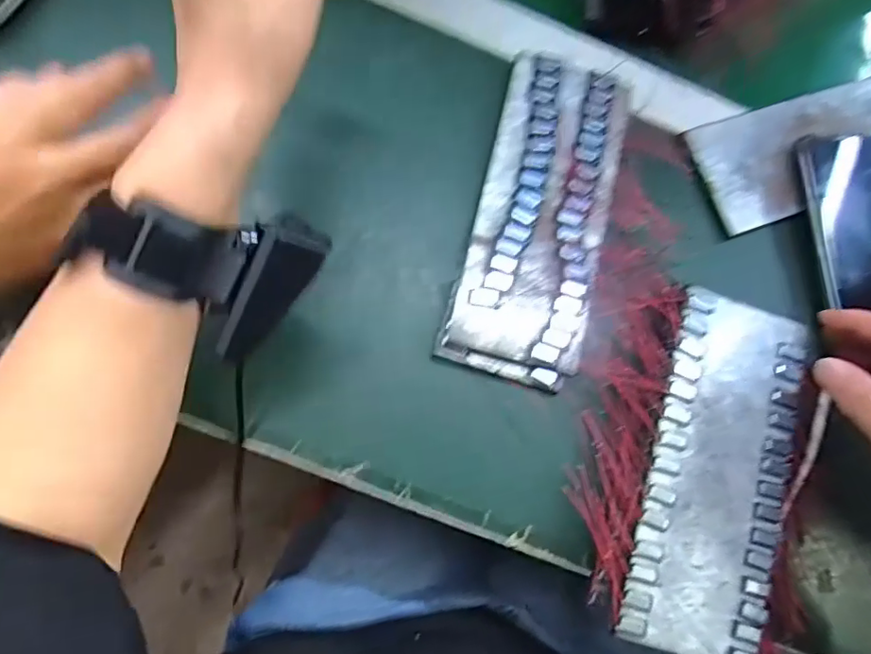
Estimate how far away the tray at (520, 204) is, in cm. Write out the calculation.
Edges: (587, 70), (501, 376)
Physical size ≈ 20.1 cm
Size in pixels = √((587 - 501)² + (376 - 70)²) = 318 px
Focal length ≈ 570 px
Distance from the camera = focal length × physical size / size in pixels = 570 × 20.1 / 318 = 36.0 cm
